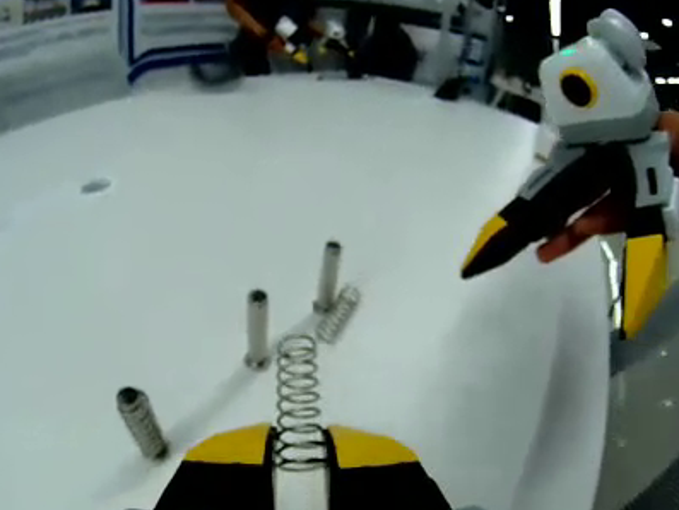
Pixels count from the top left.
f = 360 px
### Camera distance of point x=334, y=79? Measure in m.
1.375 m.

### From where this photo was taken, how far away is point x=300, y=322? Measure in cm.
25.9 cm.

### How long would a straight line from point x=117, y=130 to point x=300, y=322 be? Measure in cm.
59.0 cm.

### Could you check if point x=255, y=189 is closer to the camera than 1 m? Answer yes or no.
Yes.

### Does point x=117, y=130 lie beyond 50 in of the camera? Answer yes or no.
No.

